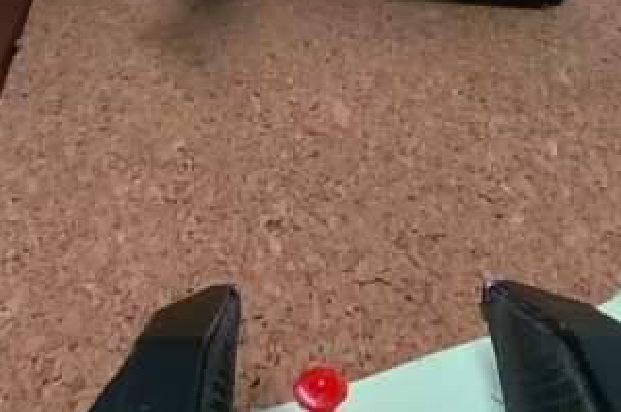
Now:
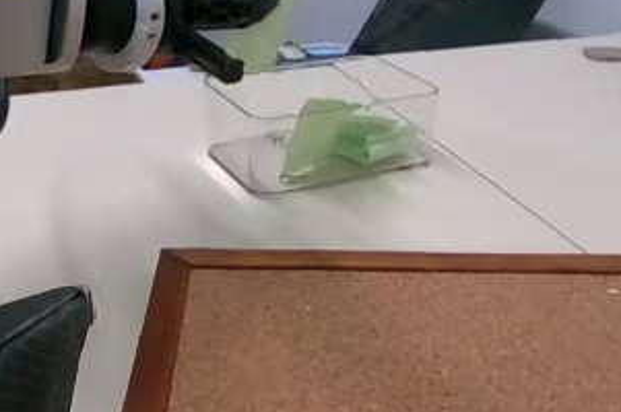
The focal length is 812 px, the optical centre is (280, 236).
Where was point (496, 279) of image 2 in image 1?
out of view
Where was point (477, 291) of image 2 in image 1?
out of view
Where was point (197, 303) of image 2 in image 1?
out of view
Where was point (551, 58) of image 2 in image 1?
out of view
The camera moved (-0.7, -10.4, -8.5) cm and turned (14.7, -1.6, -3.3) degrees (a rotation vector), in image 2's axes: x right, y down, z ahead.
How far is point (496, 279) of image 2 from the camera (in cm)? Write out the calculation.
In image 1: out of view, so can't triangulate
Depth: about 42.9 cm
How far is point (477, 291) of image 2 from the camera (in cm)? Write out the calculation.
In image 1: out of view, so can't triangulate
Depth: about 41.6 cm
